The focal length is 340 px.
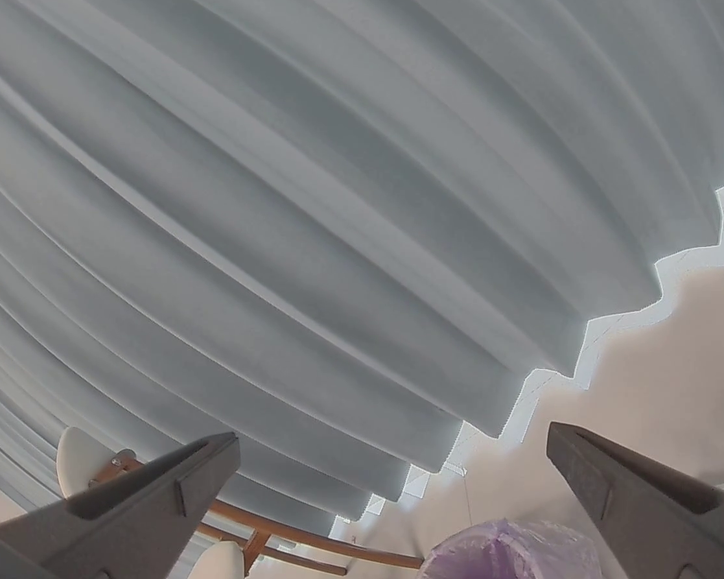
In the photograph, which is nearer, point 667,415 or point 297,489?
point 667,415

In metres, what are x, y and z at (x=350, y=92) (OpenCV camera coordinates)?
(-0.021, -0.280, 0.438)

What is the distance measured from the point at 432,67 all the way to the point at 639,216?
0.42 metres

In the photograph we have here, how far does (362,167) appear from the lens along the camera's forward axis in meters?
0.46

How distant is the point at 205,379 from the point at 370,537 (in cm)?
65.8

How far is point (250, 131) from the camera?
44.4 centimetres

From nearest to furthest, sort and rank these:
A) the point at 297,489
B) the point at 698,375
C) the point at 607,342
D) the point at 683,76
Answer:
the point at 683,76 < the point at 698,375 < the point at 607,342 < the point at 297,489

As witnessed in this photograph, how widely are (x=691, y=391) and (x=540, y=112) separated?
0.51 meters

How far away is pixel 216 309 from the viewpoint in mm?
628

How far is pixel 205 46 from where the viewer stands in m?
0.39

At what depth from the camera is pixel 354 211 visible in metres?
0.50

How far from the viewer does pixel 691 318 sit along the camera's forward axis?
43.0 cm

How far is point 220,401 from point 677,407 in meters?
0.90

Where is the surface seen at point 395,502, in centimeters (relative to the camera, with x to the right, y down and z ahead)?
(8.1, 58.0, 83.2)

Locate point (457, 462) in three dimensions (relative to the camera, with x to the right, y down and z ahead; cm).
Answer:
(23.3, 44.2, 78.1)

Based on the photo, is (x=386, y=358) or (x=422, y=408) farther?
(x=422, y=408)

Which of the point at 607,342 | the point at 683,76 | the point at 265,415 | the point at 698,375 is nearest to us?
the point at 683,76

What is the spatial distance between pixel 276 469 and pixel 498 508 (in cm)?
57.9

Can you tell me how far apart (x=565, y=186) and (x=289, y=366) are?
58.9cm

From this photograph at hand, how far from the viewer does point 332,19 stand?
1.205 feet

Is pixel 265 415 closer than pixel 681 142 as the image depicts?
No

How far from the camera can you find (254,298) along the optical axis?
647mm

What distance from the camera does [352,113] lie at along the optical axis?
0.46m
